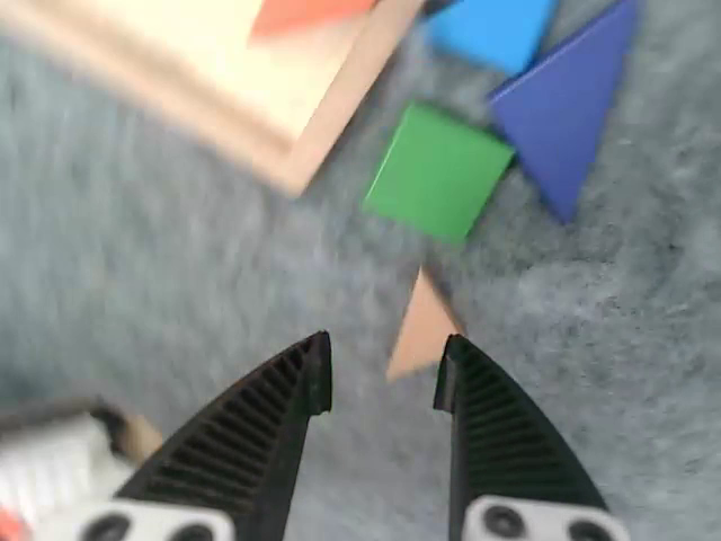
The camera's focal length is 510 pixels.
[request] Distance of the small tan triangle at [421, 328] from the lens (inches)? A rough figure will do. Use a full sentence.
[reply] Relative to the camera, the small tan triangle at [421, 328] sits at a depth of 7 in.
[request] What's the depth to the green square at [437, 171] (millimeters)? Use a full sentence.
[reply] The range from the camera to the green square at [437, 171] is 154 mm.
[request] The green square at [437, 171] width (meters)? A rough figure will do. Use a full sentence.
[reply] The breadth of the green square at [437, 171] is about 0.03 m.
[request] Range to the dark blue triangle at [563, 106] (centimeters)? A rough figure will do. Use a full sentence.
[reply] The camera is separated from the dark blue triangle at [563, 106] by 14 cm.
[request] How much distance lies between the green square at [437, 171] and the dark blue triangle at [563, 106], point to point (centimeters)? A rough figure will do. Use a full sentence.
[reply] The distance of the green square at [437, 171] from the dark blue triangle at [563, 106] is about 4 cm.
